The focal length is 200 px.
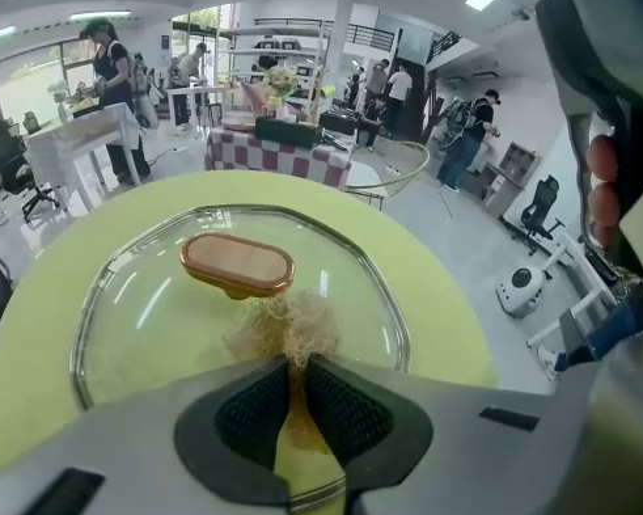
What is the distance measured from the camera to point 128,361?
0.100 m

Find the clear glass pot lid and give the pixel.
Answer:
(156,316)

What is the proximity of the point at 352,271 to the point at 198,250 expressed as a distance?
0.169 m

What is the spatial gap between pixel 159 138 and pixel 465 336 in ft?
13.133

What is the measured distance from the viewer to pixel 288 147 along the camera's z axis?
719mm

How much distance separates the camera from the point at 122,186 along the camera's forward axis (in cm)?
131.8

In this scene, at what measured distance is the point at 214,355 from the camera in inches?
5.12

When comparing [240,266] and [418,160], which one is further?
[418,160]

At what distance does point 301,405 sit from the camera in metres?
0.100

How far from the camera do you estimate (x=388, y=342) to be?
17.9 centimetres

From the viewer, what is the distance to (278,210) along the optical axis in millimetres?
268

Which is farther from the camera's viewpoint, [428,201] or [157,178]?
[428,201]

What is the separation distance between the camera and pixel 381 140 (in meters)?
3.887

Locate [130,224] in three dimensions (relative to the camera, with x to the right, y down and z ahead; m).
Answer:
(-0.246, -0.045, 0.187)

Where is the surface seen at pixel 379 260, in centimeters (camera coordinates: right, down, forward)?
(7.6, 0.3, 25.9)

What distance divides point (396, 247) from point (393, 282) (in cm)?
7.4

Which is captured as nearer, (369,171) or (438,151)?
(369,171)

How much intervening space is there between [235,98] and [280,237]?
4872mm
